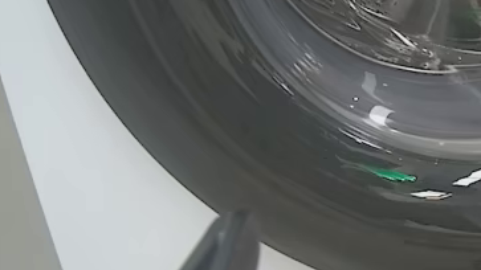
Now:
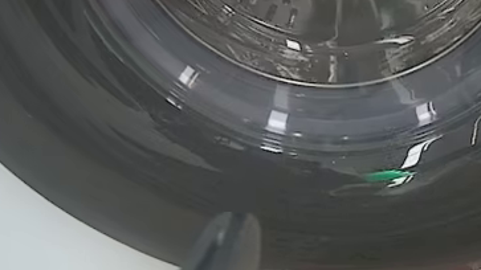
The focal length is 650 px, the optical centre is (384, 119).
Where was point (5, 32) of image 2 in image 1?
[151, 22]
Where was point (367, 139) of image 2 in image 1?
[477, 127]
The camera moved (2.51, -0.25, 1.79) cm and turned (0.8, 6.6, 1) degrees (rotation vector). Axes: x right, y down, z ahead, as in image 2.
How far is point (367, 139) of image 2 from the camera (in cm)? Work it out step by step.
Match in image 1: (477, 127)
Lens distortion: small
Without the rotation = (477, 127) rotated by (-0.8, -6.6, -1) degrees = (402, 135)
Disparity in x = 402 - 367 = 35 px
Pixels from centre = 402 - 384 = 18 px
Depth = (focal length × move right - pixels from centre × move ahead) / disparity = (650 × 2.51 - 18 × 1.79) / 35 = (1631.5 - 32.22) / 35 = 1599.28 / 35 = 45.7 cm
